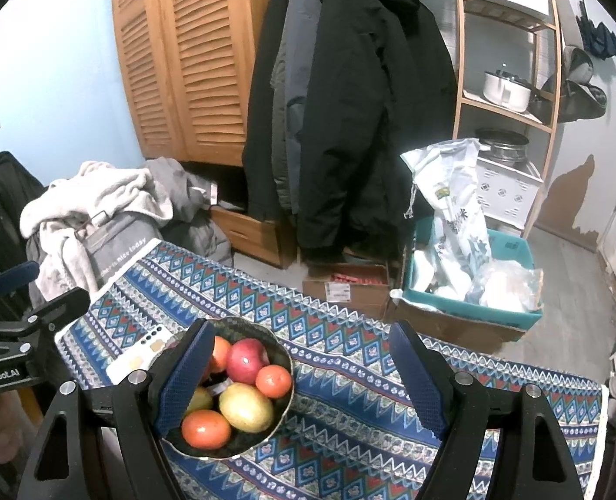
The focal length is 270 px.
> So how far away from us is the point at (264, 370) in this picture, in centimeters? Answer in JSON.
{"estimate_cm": 33.3}
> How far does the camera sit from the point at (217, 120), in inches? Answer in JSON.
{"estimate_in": 29.5}
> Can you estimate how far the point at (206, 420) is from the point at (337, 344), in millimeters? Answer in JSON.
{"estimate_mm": 235}
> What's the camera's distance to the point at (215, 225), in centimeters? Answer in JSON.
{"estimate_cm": 107.2}
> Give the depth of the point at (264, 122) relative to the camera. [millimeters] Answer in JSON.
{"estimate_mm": 602}
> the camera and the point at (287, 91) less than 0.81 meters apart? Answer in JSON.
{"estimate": true}
